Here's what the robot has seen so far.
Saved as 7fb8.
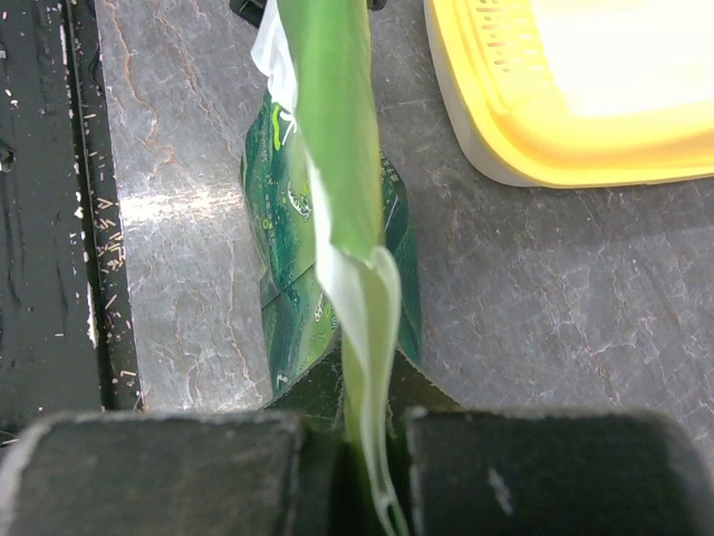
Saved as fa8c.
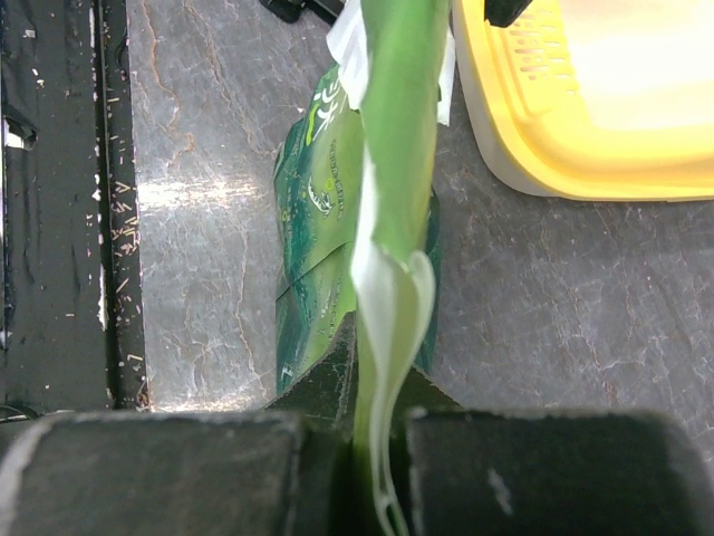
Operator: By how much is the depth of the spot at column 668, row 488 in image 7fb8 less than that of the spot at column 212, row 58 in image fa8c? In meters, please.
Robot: 0.345
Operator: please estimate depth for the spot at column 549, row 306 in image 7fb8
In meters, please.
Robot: 0.394
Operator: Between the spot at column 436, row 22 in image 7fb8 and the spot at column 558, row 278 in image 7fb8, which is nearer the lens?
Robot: spot at column 436, row 22 in image 7fb8
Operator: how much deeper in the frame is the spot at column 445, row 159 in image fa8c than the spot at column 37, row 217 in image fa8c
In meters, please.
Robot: 0.057
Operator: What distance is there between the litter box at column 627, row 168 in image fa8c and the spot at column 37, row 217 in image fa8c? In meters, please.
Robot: 0.401
